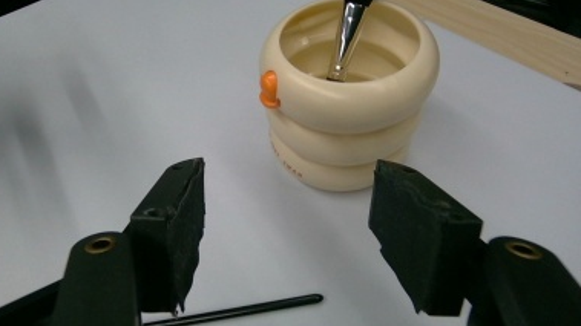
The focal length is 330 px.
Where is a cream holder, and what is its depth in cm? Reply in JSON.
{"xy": [342, 123], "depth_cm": 17.8}
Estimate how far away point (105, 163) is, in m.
0.290
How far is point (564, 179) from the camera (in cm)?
22.5
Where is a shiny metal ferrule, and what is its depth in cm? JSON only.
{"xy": [350, 28], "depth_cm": 20.4}
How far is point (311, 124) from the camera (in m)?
0.184
